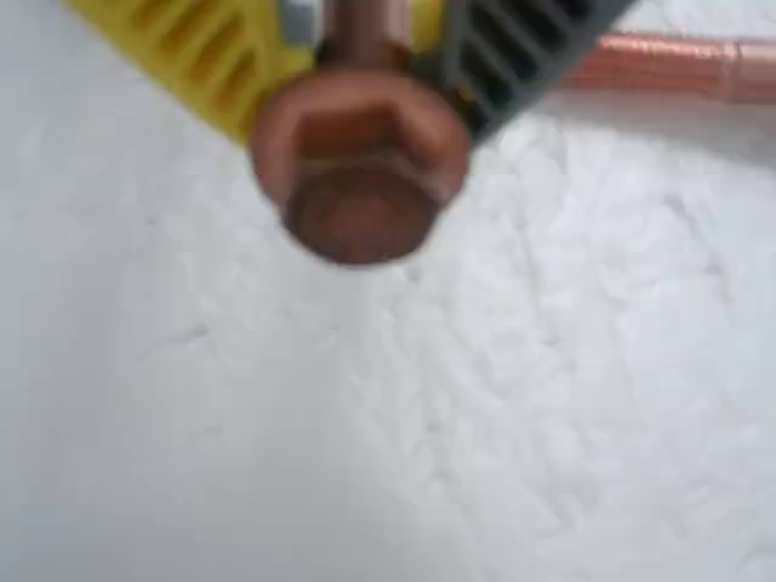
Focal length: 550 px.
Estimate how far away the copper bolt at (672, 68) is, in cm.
13.5
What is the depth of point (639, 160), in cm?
15.3
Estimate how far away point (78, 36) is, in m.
0.15
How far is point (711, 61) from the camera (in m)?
0.14
